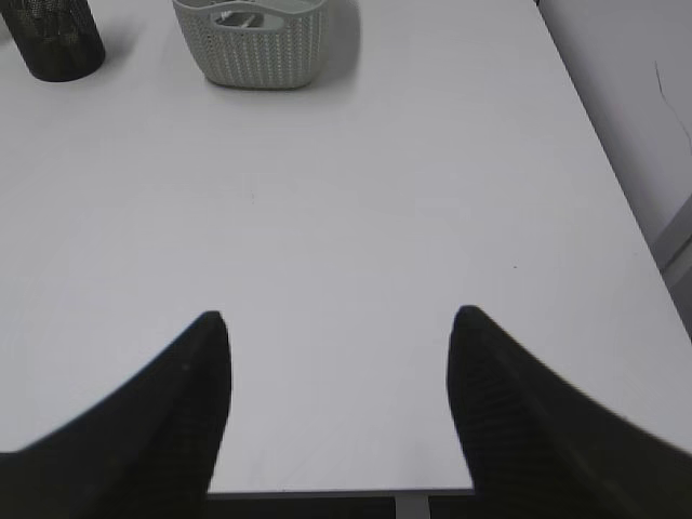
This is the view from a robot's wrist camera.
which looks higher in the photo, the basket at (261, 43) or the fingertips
the basket at (261, 43)
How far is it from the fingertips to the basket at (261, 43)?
417 millimeters
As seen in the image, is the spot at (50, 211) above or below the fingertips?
above
